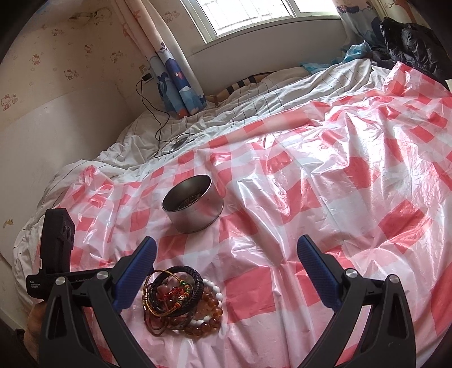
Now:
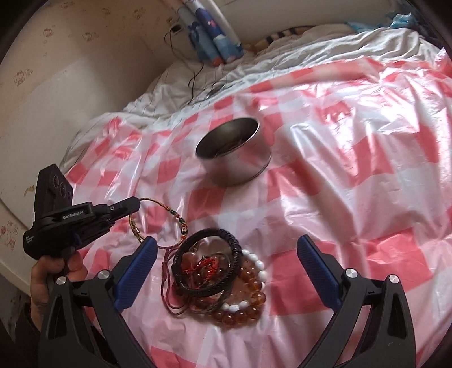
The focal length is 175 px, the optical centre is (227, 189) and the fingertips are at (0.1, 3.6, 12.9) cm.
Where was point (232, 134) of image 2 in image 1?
[192, 190]
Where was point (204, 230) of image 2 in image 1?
[173, 268]
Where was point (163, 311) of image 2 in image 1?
[145, 331]
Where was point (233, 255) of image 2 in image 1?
[196, 284]
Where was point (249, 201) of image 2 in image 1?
[206, 243]
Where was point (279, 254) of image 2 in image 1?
[230, 280]
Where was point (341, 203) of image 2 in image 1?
[272, 238]
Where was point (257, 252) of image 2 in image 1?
[213, 280]
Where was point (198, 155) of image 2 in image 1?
[164, 208]
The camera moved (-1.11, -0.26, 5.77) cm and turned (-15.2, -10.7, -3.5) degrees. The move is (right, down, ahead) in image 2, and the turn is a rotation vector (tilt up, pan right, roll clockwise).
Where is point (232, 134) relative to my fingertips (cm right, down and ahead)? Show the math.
In image 1: (192, 190)
Lens distortion: small
Corrected for the turn = (192, 190) rotated by (15.2, 10.7, 3.5) degrees = (226, 142)
Parallax in y = 142 - 134 = 8 px, too small to triangulate
Estimated depth ≈ 26.6 cm
Right of the camera ≈ 0.9 cm
Down from the camera ≈ -8.7 cm
Offset = (right, down, depth) - fingertips = (0.9, -8.7, 26.6) - (0.1, 3.6, 12.9) = (0.8, -12.3, 13.7) cm
Would closing now pinch that exact spot? no
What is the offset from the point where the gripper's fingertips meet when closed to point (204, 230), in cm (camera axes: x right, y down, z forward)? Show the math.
In image 1: (173, 268)
Lens distortion: too large to triangulate
Estimated depth ≈ 18.3 cm
Right of the camera = (x - centre x) * depth / focal length = (204 - 227) * 18.3 / 175 = -2.4 cm
Down from the camera = (y - centre y) * depth / focal length = (230 - 189) * 18.3 / 175 = 4.3 cm
Offset = (right, down, depth) - fingertips = (-2.4, 4.3, 18.3) - (0.1, 3.6, 12.9) = (-2.5, 0.7, 5.4) cm
Would closing now pinch that exact spot? no
